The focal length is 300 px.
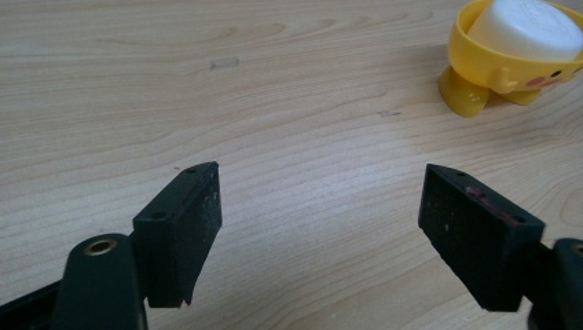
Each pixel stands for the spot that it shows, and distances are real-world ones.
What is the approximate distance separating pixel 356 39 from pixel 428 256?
190mm

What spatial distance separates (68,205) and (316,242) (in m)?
0.126

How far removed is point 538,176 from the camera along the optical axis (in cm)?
20.6

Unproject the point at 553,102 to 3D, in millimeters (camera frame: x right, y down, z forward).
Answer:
(227, -55, 257)

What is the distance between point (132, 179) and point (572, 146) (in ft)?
1.021

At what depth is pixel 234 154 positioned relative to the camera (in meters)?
0.177

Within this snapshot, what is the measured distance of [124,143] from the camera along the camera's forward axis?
16.9cm

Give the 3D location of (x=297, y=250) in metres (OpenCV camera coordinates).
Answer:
(0.003, 0.044, 0.153)

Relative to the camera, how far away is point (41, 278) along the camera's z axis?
12.8 cm

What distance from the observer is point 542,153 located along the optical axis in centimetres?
21.9

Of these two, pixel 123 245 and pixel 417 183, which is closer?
pixel 123 245

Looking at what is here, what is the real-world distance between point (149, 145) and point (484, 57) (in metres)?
0.210

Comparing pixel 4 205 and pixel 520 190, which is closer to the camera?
pixel 4 205

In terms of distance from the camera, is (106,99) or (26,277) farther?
(106,99)

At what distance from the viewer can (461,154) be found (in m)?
0.206

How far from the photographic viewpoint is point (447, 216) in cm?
8.5

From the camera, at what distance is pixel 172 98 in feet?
0.632
